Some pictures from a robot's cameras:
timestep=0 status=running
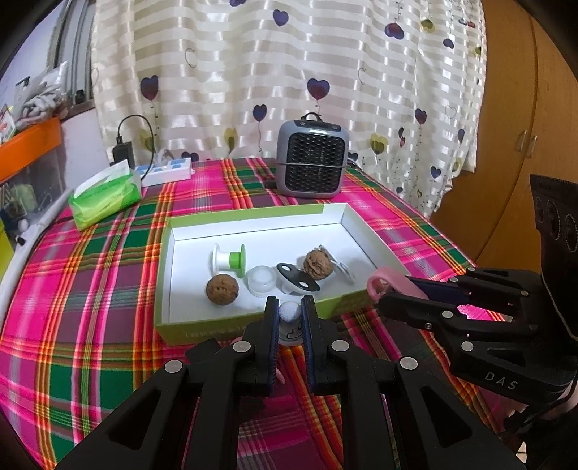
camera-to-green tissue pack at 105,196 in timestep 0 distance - 26.8cm
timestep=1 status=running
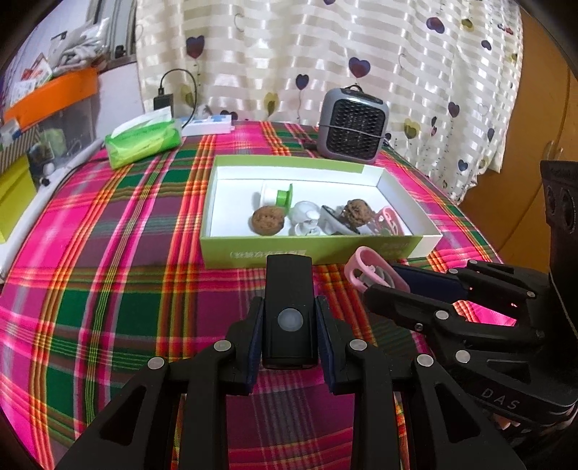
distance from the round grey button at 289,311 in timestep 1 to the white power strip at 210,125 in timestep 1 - 42.5cm
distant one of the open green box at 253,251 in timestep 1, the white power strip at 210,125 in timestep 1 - the white power strip
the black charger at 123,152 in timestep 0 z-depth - 33.1cm
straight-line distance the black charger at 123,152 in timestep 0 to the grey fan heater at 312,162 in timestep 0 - 38.2cm
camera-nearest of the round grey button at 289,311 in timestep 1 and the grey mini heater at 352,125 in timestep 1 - the round grey button
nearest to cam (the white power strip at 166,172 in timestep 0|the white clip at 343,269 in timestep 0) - the white clip
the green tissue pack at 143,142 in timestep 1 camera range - 28.2cm
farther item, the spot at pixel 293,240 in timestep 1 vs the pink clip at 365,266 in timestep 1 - the spot at pixel 293,240 in timestep 1
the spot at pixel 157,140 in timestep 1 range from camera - 29.2cm
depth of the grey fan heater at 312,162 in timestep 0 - 34.0cm
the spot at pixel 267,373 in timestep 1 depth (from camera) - 12.5cm
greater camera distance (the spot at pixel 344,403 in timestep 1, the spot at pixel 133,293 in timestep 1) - the spot at pixel 133,293 in timestep 1
